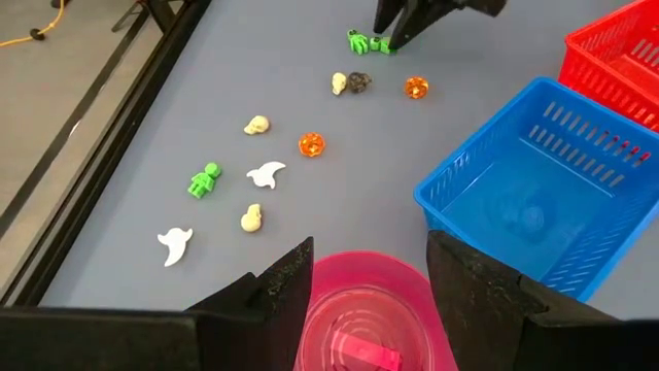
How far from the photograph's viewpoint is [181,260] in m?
0.281

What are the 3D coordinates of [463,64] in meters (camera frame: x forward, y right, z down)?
(0.352, 0.140, -0.132)

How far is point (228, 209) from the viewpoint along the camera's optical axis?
29.9cm

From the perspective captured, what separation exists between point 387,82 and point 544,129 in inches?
6.03

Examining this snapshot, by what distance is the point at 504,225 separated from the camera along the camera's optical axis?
263mm

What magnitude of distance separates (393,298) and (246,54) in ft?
1.061

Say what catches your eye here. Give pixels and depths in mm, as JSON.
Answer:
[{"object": "pink bowl", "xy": [362, 322], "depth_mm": 239}]

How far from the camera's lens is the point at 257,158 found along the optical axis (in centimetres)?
32.3

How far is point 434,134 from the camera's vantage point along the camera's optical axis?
314 mm

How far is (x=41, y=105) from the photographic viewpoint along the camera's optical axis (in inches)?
66.20

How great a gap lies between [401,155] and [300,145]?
0.311 feet

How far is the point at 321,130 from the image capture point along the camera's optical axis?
1.086 feet

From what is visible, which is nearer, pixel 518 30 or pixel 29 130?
pixel 518 30

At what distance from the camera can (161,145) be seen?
34.4 cm

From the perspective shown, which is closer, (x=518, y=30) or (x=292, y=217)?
(x=292, y=217)

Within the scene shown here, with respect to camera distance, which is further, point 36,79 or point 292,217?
point 36,79

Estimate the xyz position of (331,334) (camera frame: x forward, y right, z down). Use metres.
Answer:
(0.238, -0.001, 0.104)

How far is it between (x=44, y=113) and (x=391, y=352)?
211.1 centimetres
